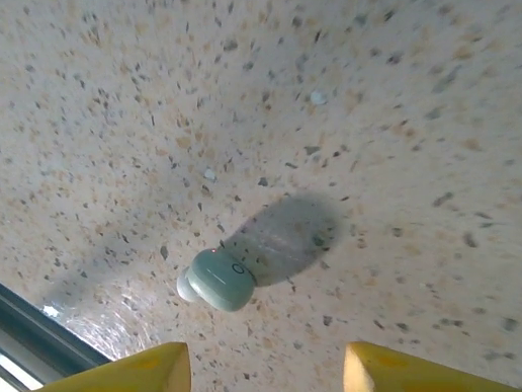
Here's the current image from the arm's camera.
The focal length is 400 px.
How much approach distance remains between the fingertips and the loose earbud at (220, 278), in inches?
Approx. 1.1 in.
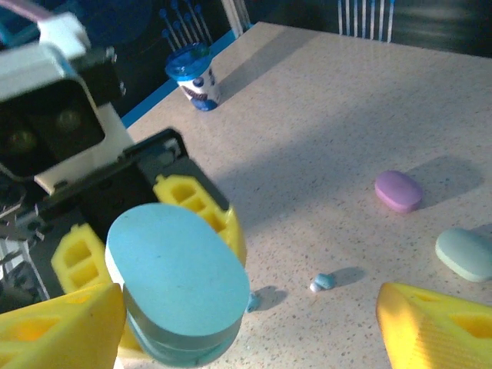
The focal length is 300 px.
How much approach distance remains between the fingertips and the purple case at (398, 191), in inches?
Approx. 10.3 in.
